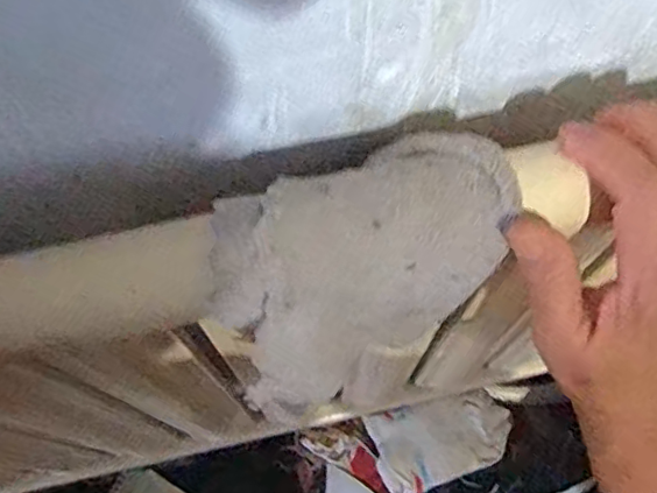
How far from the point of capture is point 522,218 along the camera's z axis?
0.261 m

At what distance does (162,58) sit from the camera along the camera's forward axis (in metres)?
0.237

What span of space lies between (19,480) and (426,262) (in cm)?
62.8

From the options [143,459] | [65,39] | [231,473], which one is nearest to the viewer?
[65,39]

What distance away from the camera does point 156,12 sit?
21.6 cm

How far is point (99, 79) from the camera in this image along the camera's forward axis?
0.243 m

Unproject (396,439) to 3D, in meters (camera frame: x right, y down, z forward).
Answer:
(0.084, 0.238, 0.808)

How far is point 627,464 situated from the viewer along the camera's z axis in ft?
0.970

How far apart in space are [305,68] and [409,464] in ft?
2.096

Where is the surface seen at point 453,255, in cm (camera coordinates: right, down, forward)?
(5.1, 0.4, 26.8)

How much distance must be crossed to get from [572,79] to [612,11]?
0.149 ft

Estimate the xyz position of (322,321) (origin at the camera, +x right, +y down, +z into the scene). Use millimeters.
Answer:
(-3, 32, 285)

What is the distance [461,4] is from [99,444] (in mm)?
595

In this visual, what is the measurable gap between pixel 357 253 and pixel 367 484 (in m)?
0.695

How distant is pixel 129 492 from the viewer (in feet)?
2.818

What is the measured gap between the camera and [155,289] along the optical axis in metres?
0.265

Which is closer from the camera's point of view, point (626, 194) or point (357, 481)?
point (626, 194)

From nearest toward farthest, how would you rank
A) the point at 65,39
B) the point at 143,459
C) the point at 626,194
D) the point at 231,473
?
the point at 65,39
the point at 626,194
the point at 143,459
the point at 231,473

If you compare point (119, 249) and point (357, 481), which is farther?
point (357, 481)

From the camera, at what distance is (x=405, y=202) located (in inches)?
10.26

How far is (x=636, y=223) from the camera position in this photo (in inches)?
9.90

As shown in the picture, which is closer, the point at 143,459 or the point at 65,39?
the point at 65,39
